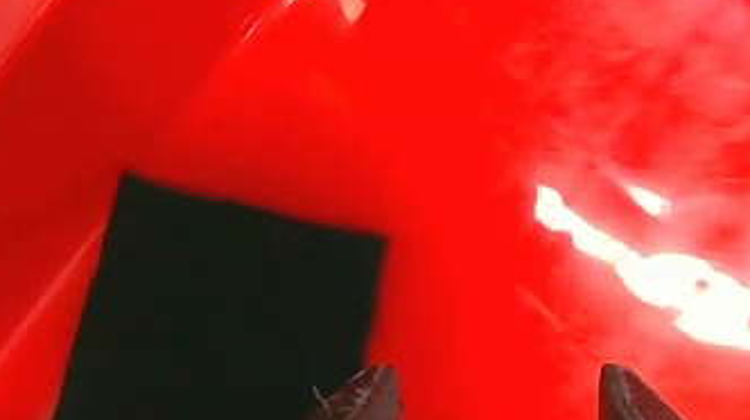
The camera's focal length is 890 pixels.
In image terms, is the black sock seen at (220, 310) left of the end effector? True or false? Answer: True.
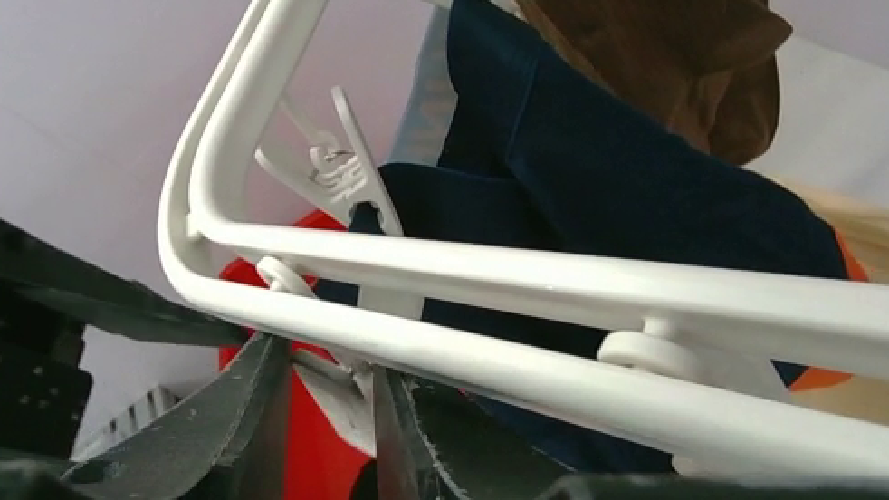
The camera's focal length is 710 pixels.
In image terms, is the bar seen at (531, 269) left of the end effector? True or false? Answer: False.
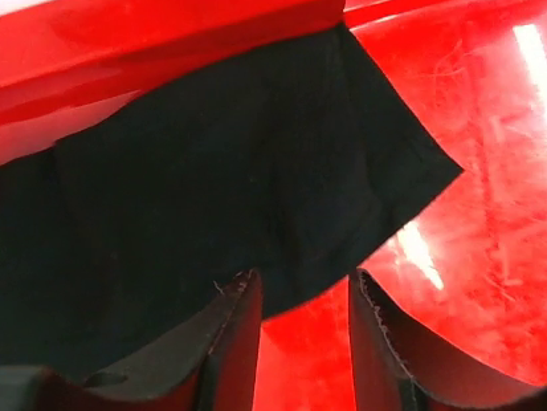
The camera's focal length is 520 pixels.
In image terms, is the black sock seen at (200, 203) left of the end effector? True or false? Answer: True.
